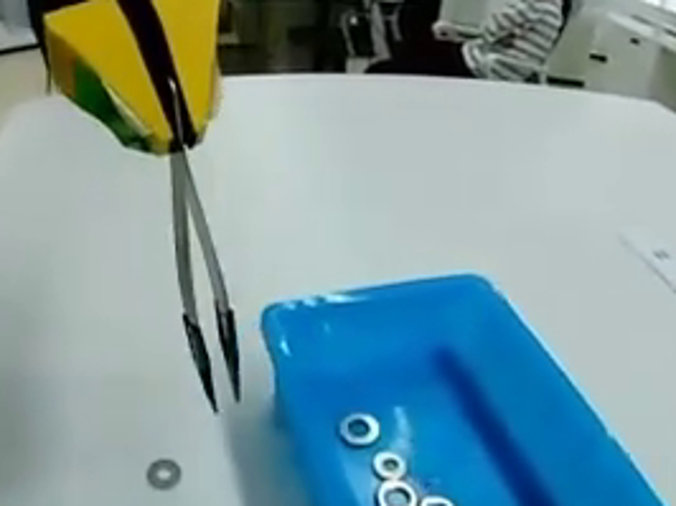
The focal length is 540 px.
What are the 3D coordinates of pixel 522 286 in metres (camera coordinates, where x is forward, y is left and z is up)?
(0.370, -0.132, -0.022)

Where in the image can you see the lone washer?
(161, 471)

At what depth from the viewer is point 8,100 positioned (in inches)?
106.26

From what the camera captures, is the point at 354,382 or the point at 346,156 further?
the point at 346,156

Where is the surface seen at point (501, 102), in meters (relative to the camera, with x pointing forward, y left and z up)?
(0.742, -0.240, 0.222)

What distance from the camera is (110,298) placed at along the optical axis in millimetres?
312

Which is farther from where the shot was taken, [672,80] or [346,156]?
[672,80]

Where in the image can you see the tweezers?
(227, 334)

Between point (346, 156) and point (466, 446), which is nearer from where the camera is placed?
point (466, 446)

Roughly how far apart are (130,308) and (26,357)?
0.232 ft

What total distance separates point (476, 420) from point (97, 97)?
22.9cm

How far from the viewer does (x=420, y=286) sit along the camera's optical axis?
0.270m

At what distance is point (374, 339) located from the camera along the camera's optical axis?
0.273 meters

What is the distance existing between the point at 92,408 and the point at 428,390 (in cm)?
17.5

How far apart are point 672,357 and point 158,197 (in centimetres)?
41.0

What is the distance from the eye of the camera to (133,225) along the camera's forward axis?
0.383m

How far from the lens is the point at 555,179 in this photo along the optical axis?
0.534 meters

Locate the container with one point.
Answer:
(512, 420)

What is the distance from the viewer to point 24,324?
284 mm

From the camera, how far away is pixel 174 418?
0.806 feet
